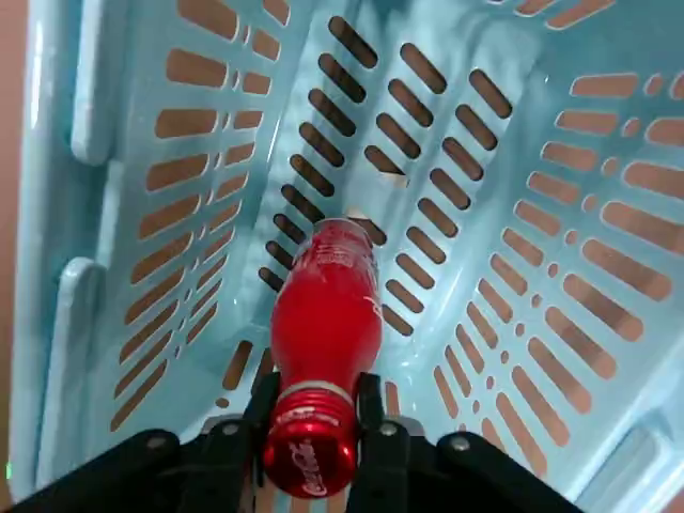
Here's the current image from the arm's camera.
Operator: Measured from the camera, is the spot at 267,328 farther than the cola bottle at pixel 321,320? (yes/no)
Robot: yes
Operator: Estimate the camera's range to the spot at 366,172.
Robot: 290 millimetres
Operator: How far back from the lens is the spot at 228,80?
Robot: 184 millimetres
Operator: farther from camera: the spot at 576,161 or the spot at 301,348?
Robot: the spot at 576,161
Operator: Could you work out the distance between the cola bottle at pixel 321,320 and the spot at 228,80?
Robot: 114 millimetres
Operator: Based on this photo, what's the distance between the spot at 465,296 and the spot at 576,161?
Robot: 119 millimetres
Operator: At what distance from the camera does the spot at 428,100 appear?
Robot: 272 millimetres
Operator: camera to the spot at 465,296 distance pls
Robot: 307 millimetres
